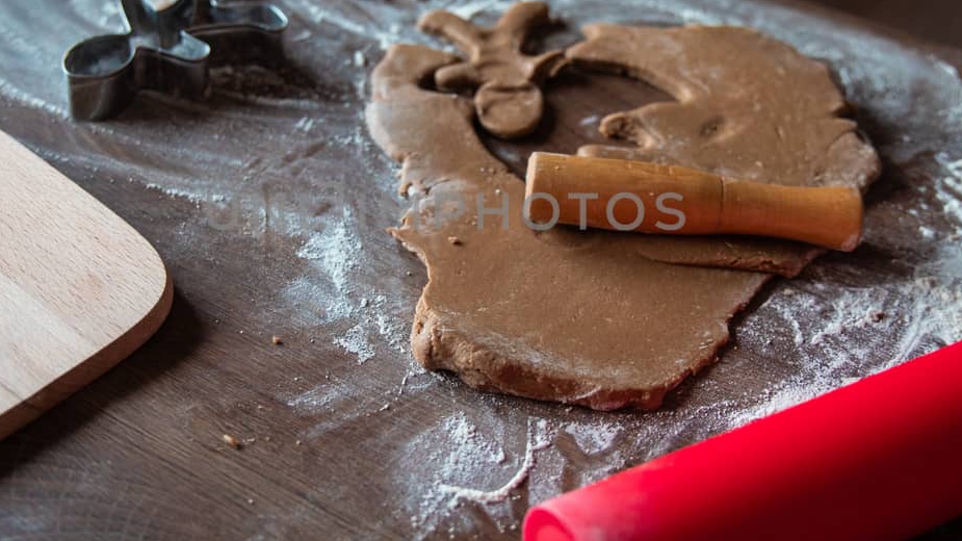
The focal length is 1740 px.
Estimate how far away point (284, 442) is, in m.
0.72
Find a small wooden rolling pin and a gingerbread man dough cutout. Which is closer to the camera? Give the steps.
Small wooden rolling pin: pixel (683, 203), depth: about 79.8 cm
Gingerbread man dough cutout: pixel (499, 67), depth: about 92.3 cm
Compare the depths: 79.8 < 92.3
Answer: small wooden rolling pin
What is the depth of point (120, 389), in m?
0.74
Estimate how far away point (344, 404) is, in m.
0.73
